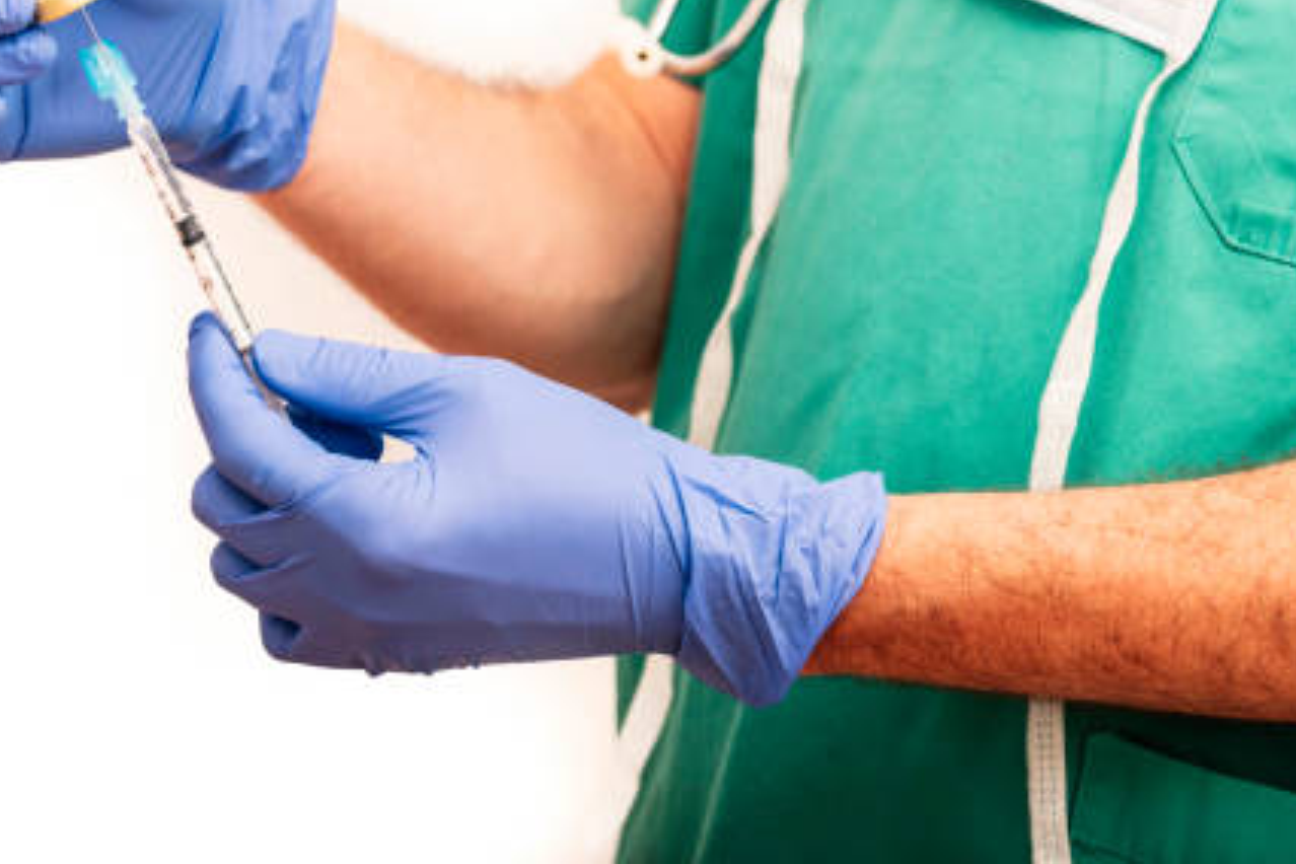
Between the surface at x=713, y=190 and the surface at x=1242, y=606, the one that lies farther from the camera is the surface at x=713, y=190.
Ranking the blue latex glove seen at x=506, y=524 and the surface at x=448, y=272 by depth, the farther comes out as the surface at x=448, y=272.
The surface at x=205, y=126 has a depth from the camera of 34.9 inches.
